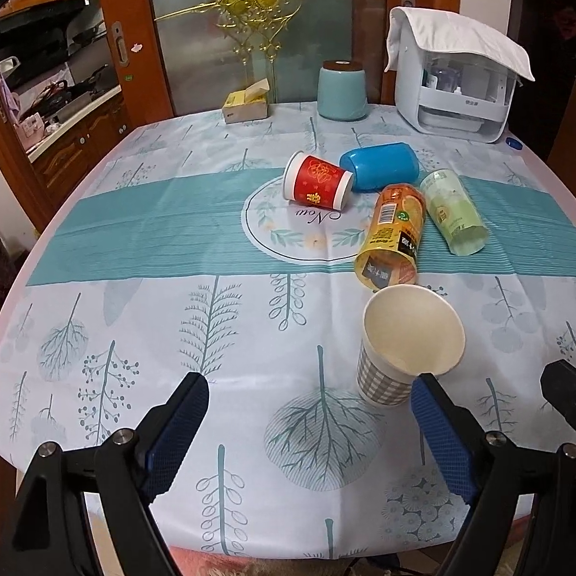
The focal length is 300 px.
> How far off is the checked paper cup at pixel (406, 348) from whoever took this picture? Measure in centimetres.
About 19.6 centimetres from the camera.
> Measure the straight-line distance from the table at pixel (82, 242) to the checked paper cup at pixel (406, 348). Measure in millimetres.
Straight line: 493 millimetres.
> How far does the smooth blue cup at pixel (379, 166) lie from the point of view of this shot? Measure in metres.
Maybe 0.373 metres.
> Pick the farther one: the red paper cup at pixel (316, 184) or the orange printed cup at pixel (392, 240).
The red paper cup, by depth.
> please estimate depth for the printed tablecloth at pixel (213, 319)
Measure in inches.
I'd say 11.5 inches.
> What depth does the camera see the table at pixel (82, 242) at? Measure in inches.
Looks like 15.0 inches.
